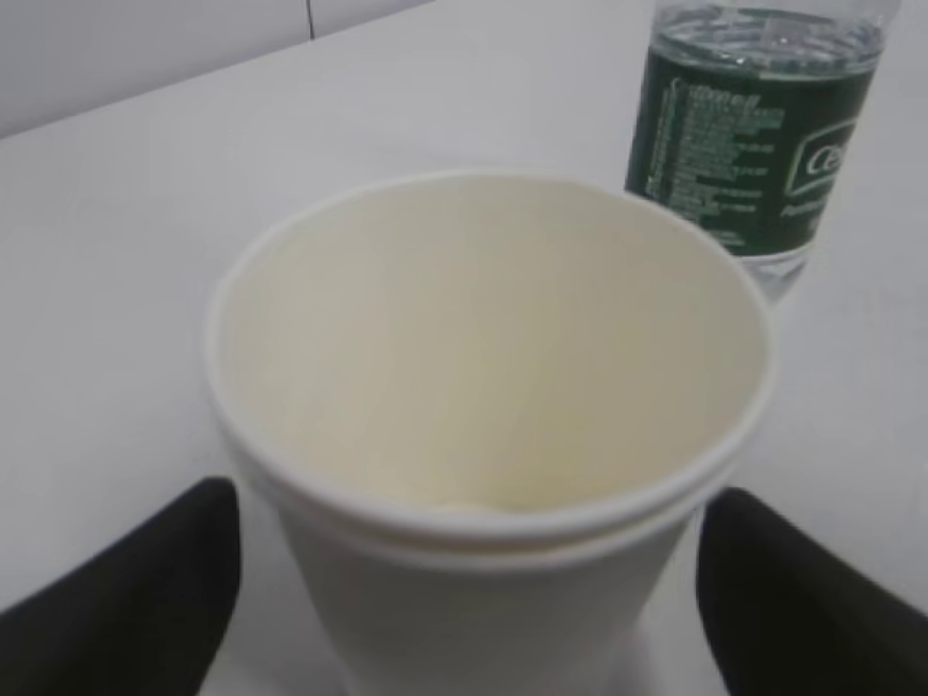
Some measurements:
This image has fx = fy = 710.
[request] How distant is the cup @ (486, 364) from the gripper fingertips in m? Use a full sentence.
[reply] The straight-line distance between the gripper tips and the cup @ (486, 364) is 0.028 m.
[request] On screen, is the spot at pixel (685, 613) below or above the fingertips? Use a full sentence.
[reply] The spot at pixel (685, 613) appears below the fingertips in the photo.
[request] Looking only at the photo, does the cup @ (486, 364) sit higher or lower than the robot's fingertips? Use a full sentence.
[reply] In the photo, the cup @ (486, 364) appears higher than the robot's fingertips.
